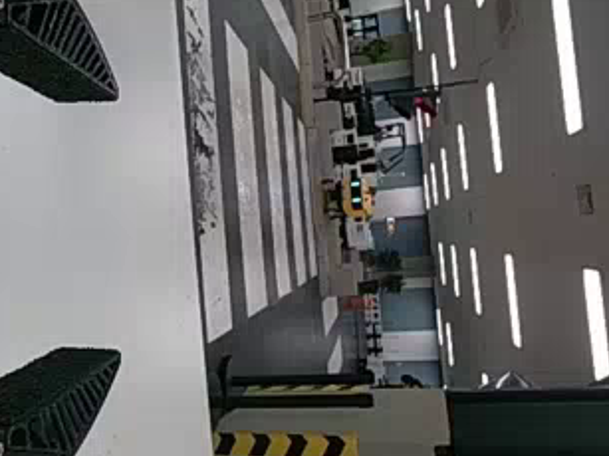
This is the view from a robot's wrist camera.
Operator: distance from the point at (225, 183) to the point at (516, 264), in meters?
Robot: I'd say 4.439 meters.
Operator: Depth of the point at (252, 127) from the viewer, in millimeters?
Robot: That's 3702 millimeters.
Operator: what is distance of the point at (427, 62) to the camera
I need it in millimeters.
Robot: Approximately 9685 millimeters.
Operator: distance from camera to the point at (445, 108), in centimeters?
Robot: About 878.5 centimeters from the camera.
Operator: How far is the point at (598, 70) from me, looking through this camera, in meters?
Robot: The depth is 3.366 meters.
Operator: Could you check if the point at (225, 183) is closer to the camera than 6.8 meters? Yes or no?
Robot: Yes.
